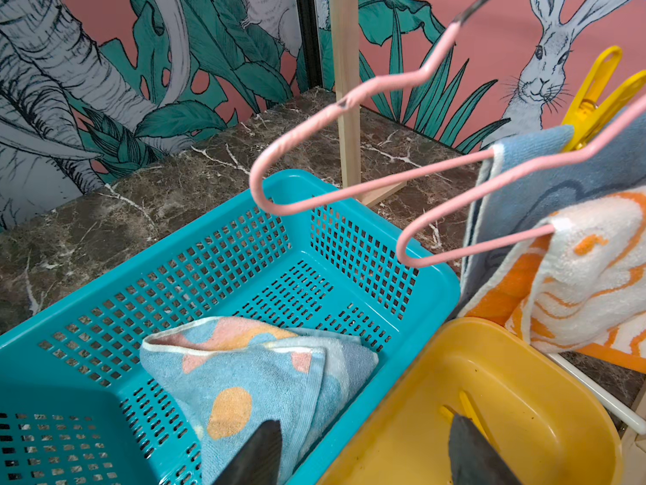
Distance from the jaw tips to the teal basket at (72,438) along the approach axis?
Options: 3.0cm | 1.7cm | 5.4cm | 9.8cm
9.8cm
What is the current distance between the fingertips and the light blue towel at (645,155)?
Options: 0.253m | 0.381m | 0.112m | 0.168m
0.253m
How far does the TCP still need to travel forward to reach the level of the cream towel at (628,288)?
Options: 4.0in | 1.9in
4.0in
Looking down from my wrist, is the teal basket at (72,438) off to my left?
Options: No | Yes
Yes
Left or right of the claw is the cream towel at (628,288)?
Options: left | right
right
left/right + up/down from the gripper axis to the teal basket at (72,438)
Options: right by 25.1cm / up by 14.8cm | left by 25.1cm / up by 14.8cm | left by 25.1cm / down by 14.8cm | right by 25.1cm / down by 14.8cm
left by 25.1cm / down by 14.8cm
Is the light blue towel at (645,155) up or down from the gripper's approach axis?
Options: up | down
up
